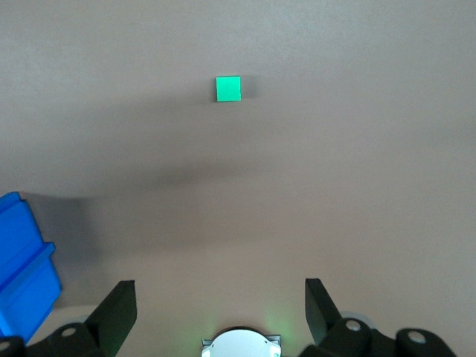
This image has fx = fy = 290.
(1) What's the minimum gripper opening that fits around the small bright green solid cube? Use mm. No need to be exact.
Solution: 36 millimeters
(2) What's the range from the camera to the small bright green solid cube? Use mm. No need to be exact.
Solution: 431 millimeters
